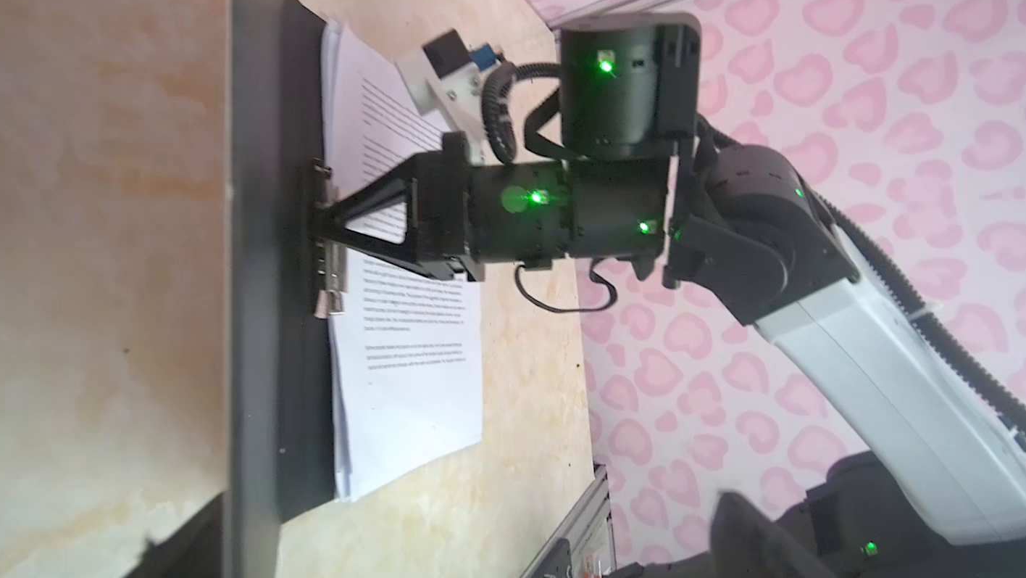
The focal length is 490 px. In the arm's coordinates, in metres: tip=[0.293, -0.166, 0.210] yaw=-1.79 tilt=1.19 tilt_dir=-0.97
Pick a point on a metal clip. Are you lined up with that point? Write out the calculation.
Metal clip: pixel (330, 252)
Going straight down, the gripper lands at: (29, 460)
Offset right in the picture: about 0.125 m
Offset up in the picture: about 0.104 m
Picture right, in the arm's axes = (cos(yaw), sin(yaw)) = (cos(-1.79), sin(-1.79)) = (-0.217, -0.976)
Picture up, in the arm's axes = (-sin(yaw), cos(yaw)) = (0.976, -0.217)
Move = offset right * picture right + offset up * picture up = 0.125 * (-0.217, -0.976) + 0.104 * (0.976, -0.217) = (0.074, -0.145) m
New position = tip + move = (0.293, -0.166) + (0.074, -0.145) = (0.367, -0.311) m
Distance to move = sqrt(0.074^2 + (-0.145)^2) = 0.163 m
Lined up (within 0.02 m)? 0.163 >= 0.02, so no
